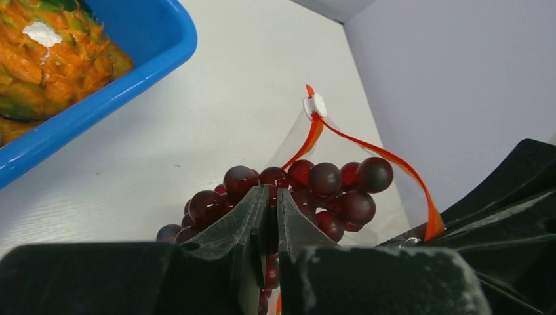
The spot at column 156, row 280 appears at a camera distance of 1.2 inches.
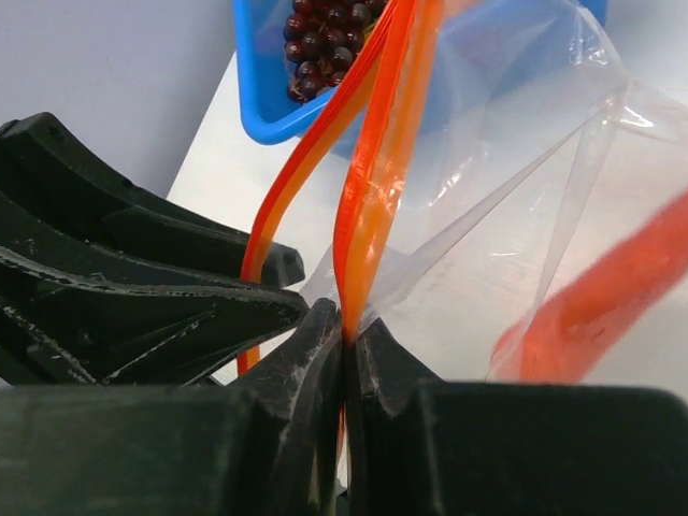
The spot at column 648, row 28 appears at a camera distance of 13.8 inches.
